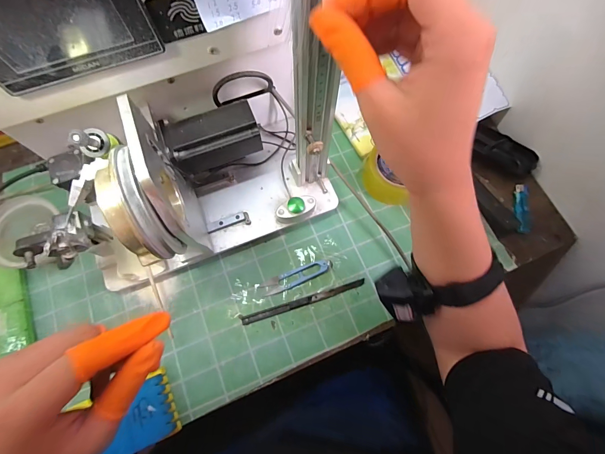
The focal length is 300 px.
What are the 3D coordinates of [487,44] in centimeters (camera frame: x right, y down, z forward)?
(9.6, -9.5, 15.9)

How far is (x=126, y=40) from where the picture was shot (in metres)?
0.258

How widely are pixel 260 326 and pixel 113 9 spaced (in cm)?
36.9

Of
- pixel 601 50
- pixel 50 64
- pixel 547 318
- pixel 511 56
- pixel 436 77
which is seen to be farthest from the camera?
pixel 547 318

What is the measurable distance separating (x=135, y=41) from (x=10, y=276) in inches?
15.20

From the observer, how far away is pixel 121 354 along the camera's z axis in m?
0.194

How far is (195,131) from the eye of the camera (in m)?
0.376

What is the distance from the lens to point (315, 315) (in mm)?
427

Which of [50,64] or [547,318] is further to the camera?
[547,318]

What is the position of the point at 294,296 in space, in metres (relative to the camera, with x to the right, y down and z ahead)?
(-0.011, 0.098, 0.433)

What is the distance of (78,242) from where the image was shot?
13.11 inches

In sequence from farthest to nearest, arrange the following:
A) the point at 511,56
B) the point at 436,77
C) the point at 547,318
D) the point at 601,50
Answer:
the point at 547,318 > the point at 511,56 > the point at 601,50 > the point at 436,77

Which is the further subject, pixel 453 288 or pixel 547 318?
pixel 547 318

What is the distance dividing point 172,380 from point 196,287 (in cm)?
12.3

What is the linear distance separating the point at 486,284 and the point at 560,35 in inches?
13.85

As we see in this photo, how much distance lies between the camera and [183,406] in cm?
39.5

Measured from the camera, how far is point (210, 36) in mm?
292

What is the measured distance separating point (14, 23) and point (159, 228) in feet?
0.587

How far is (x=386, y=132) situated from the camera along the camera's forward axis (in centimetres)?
18.5

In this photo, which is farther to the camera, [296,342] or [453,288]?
[296,342]

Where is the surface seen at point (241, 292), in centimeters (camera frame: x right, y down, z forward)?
(-8.7, 9.4, 43.5)

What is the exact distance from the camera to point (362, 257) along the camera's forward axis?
452 millimetres

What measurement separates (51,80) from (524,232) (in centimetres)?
60.7
